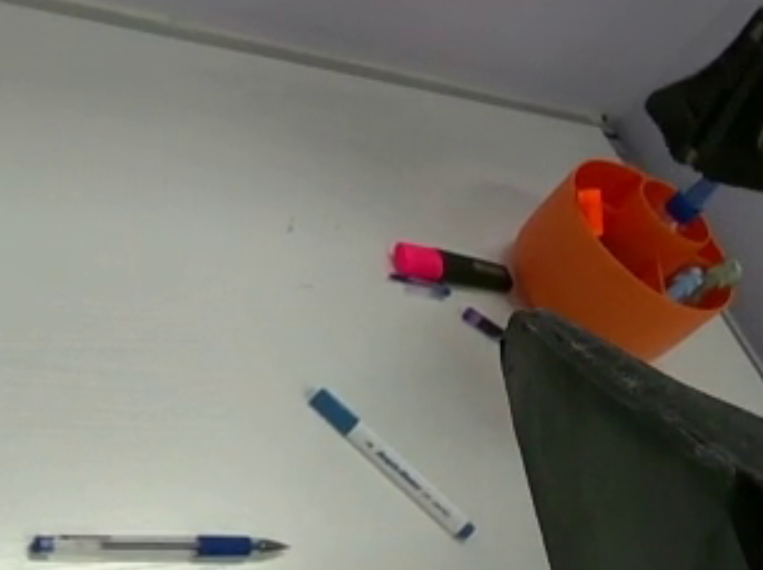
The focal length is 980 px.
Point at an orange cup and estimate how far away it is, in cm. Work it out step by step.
Position in the image: (606, 281)
Endpoints: (549, 195), (687, 333)
Span in the image = sqrt((687 - 549)^2 + (333 - 195)^2) = 195 px
Physical span ≈ 13.8 cm
Depth = focal length * physical span / span in the image = 980 * 13.8 / 195 = 69.4 cm
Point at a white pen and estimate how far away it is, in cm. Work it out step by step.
Position in the image: (323, 401)
Endpoints: (313, 393), (468, 535)
Span in the image = sqrt((468 - 313)^2 + (535 - 393)^2) = 210 px
Physical span ≈ 12.2 cm
Depth = focal length * physical span / span in the image = 980 * 12.2 / 210 = 56.9 cm
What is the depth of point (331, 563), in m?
0.52
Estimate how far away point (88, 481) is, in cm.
48.9
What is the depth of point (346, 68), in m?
0.88
